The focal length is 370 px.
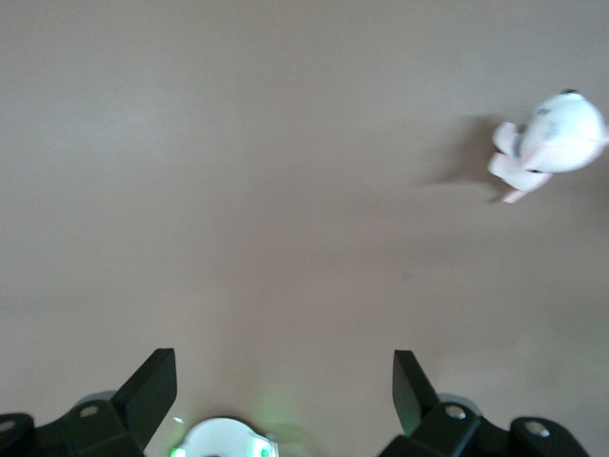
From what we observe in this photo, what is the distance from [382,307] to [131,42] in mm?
625

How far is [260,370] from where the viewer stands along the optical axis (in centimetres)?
71.4

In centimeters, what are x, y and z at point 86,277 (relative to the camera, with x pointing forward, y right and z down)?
(64.5, -39.0, 7.9)

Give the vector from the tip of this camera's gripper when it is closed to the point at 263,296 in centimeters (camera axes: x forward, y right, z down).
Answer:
(51.8, -7.2, 5.6)

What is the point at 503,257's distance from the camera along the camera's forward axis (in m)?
0.711

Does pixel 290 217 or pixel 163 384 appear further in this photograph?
pixel 290 217

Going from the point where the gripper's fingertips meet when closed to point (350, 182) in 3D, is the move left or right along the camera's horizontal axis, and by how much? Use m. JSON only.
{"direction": "right", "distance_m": 0.087}

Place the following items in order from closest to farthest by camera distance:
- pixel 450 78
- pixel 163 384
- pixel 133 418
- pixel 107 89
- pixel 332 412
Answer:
1. pixel 133 418
2. pixel 163 384
3. pixel 107 89
4. pixel 450 78
5. pixel 332 412

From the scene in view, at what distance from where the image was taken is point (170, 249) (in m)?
0.649

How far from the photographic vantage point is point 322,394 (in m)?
0.736

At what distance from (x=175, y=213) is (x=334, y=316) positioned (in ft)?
1.135

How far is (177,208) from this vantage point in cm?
63.5

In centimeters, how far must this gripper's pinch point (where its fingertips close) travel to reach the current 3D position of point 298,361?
58.3

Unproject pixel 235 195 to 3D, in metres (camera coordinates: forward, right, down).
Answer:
(0.640, -0.125, -0.064)

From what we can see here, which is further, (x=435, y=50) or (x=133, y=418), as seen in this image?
(x=435, y=50)

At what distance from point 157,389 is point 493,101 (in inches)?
27.72

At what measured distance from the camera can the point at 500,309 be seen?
0.733 m

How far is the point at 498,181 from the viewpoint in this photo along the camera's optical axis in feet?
2.228

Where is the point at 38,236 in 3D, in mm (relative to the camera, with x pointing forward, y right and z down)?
(623, -459, 7)

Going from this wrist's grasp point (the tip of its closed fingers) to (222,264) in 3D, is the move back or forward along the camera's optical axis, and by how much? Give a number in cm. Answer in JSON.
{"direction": "forward", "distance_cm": 49.9}

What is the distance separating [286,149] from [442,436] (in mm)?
576

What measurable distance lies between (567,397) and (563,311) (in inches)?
8.03

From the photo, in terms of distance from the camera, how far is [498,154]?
652mm

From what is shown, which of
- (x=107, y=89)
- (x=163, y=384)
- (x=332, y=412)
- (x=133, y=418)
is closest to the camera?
(x=133, y=418)

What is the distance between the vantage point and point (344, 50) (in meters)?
0.608

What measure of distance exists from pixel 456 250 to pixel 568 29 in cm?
42.8

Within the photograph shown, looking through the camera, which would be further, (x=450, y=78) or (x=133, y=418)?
(x=450, y=78)
